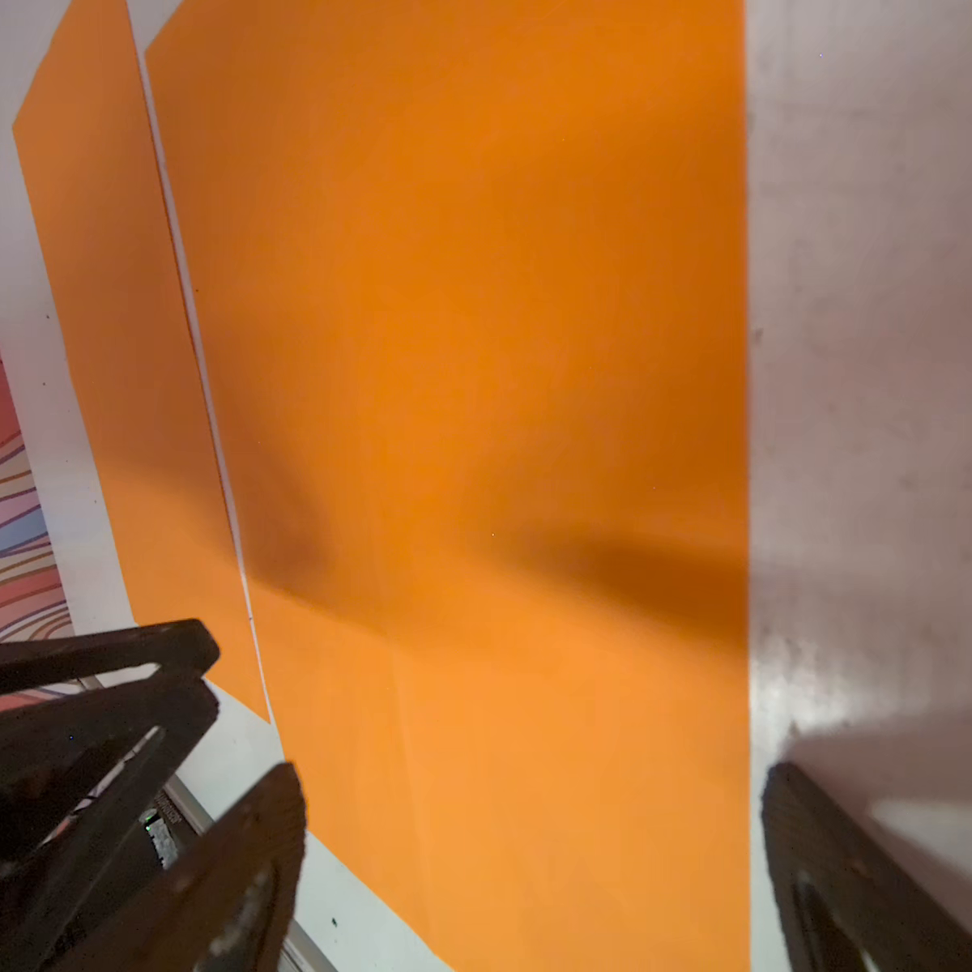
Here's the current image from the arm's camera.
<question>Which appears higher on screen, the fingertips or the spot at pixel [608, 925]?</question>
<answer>The fingertips.</answer>
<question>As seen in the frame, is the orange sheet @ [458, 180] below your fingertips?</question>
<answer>No.</answer>
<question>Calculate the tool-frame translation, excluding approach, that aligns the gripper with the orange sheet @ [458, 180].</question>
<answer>Left by 19 mm, then up by 90 mm.</answer>
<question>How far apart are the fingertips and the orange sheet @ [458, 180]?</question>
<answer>Approximately 114 mm.</answer>
